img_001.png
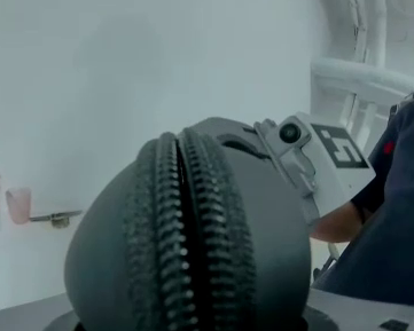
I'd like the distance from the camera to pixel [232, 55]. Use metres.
Around 0.743 m
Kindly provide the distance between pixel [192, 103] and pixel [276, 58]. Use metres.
Around 0.675 m
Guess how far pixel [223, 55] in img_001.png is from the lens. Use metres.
Around 0.714 m
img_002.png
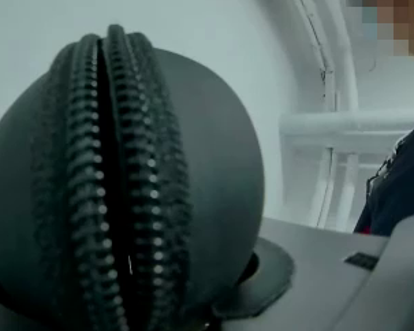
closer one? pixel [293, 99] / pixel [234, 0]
Pixel [234, 0]
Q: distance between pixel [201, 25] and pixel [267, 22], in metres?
Around 0.914 m
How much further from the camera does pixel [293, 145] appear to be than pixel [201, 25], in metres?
Around 1.067 m
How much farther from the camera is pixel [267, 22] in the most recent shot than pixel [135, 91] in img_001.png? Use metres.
0.954 m
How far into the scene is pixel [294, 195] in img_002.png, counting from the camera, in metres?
Around 2.117 m
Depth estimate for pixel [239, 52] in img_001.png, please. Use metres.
Around 0.761 m
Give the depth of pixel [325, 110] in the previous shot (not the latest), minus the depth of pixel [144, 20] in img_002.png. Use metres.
1.051 m
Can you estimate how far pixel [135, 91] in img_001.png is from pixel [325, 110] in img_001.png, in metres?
Around 1.899 m
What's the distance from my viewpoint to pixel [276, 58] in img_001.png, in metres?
Around 0.962 m
